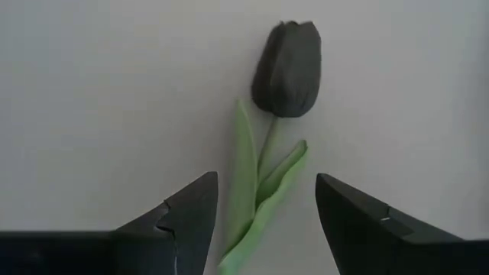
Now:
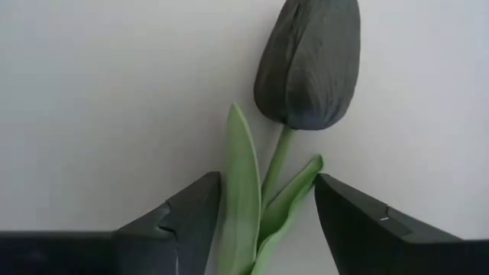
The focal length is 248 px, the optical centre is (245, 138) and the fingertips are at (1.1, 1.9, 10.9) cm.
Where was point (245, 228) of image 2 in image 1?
[244, 191]
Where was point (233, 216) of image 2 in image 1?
[235, 187]
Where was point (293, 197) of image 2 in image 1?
[285, 172]
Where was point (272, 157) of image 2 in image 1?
[265, 140]
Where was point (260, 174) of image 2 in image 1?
[257, 155]
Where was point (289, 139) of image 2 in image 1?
[277, 125]
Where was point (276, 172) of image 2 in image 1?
[267, 148]
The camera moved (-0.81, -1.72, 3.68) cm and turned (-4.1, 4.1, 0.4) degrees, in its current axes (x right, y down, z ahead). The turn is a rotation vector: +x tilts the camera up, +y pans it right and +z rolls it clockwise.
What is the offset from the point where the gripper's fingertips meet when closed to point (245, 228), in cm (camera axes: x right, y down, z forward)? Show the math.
Same point in image 1: (244, 191)
Lens distortion: small
Without the rotation = (244, 191) rotated by (4.1, -4.1, -0.4) degrees = (227, 173)
Disparity in y = 173 - 228 = -55 px
Pixels from centre = 173 - 138 = 35 px
Depth = (focal length * move down - pixels from centre * move ahead) / disparity = (248 * (-1.72) - 35 * 3.68) / (-55) = (-426.56 - 128.8) / (-55) = -555.36 / (-55) = 10.1 cm
Right of the camera = (x - centre x) * depth / focal length = (245 - 245) * 10.1 / 248 = 0.0 cm
Down from the camera = (y - centre y) * depth / focal length = (228 - 138) * 10.1 / 248 = 3.7 cm
Offset = (right, down, depth) - fingertips = (0.0, 3.7, 10.1) - (1.1, 1.9, 10.9) = (-1.1, 1.8, -0.8) cm
If I closed now, would that point be between the fingertips? maybe
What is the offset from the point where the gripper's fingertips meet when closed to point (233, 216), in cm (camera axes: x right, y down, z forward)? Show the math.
Same point in image 1: (235, 187)
Lens distortion: small
Without the rotation = (235, 187) rotated by (4.1, -4.1, -0.4) degrees = (218, 169)
Disparity in y = 169 - 216 = -47 px
Pixels from centre = 169 - 138 = 31 px
Depth = (focal length * move down - pixels from centre * move ahead) / disparity = (248 * (-1.72) - 31 * 3.68) / (-47) = (-426.56 - 114.08) / (-47) = -540.64 / (-47) = 11.5 cm
Right of the camera = (x - centre x) * depth / focal length = (233 - 245) * 11.5 / 248 = -0.6 cm
Down from the camera = (y - centre y) * depth / focal length = (216 - 138) * 11.5 / 248 = 3.6 cm
Offset = (right, down, depth) - fingertips = (-0.6, 3.6, 11.5) - (1.1, 1.9, 10.9) = (-1.7, 1.7, 0.6) cm
If I closed now, would that point be between the fingertips? no
